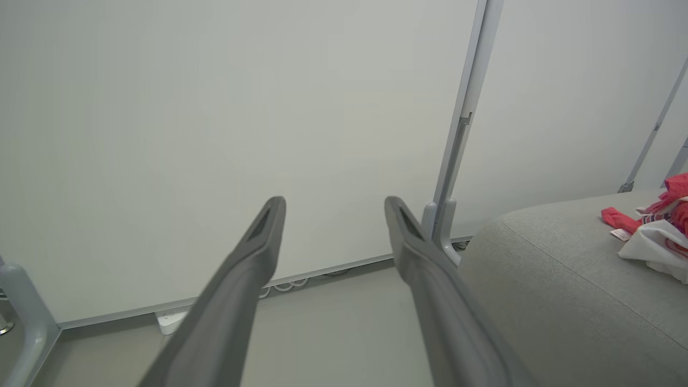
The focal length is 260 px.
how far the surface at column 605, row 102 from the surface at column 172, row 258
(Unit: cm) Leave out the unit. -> 141.8
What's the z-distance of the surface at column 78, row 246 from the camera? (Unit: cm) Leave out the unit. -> 48.1
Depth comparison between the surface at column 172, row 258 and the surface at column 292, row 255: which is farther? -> surface at column 292, row 255
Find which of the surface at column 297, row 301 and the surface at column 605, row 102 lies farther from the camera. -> surface at column 605, row 102
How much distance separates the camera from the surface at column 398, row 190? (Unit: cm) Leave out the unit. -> 70.9
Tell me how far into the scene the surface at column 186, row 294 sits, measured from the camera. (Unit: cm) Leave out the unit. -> 60.7
